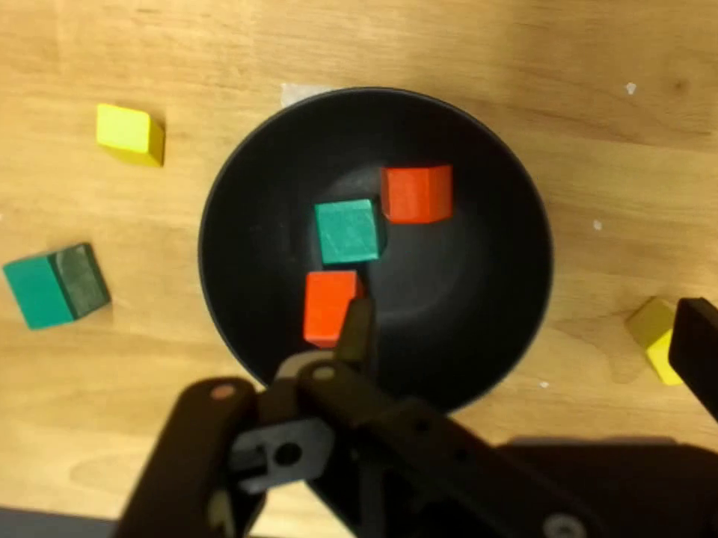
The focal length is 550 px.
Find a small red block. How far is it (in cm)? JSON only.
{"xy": [417, 187], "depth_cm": 27.6}
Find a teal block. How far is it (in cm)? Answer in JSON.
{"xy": [348, 219], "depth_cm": 29.3}
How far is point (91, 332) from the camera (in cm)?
35.1
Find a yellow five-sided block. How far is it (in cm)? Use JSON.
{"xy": [128, 129], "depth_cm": 29.3}
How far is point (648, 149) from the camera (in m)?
0.307
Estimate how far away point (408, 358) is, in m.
0.325
